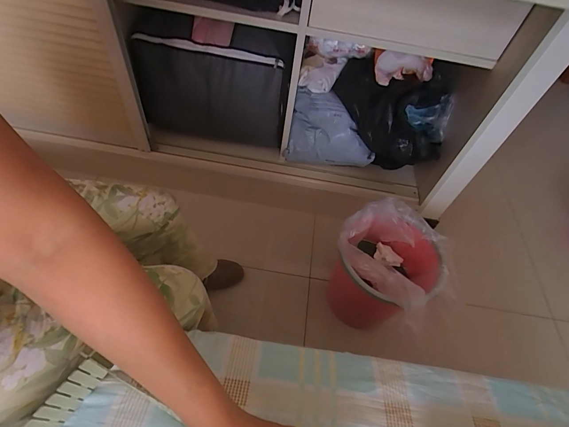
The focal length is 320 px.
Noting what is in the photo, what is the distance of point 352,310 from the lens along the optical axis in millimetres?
968

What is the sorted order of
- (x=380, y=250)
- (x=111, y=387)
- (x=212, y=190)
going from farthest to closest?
1. (x=212, y=190)
2. (x=380, y=250)
3. (x=111, y=387)

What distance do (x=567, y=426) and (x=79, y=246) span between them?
1.884 ft

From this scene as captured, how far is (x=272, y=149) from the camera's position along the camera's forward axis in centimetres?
110.1

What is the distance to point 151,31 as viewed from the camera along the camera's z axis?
841 mm

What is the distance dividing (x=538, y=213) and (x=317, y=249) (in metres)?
0.959

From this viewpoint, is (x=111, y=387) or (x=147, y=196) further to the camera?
(x=147, y=196)

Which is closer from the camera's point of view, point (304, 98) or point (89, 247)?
point (89, 247)

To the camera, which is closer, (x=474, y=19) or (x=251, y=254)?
(x=474, y=19)

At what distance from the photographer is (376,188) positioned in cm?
108.2

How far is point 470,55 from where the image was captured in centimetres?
76.0

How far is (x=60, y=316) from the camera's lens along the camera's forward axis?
24.1cm

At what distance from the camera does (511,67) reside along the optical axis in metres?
0.743

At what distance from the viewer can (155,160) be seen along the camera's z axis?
1.077 m

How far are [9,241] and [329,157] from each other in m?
0.939

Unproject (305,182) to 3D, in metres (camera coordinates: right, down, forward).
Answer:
(0.068, -0.103, 1.071)

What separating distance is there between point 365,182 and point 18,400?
3.239 ft

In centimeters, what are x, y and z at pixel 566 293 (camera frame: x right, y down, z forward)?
(108.6, 30.7, 125.2)

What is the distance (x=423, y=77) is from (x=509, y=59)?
9.46 inches

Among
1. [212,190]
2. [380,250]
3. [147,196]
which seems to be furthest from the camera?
[212,190]

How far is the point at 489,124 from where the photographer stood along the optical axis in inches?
32.60

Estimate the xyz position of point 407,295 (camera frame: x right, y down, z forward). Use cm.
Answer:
(27.0, 18.0, 70.9)

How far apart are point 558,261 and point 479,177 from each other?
1.664 feet
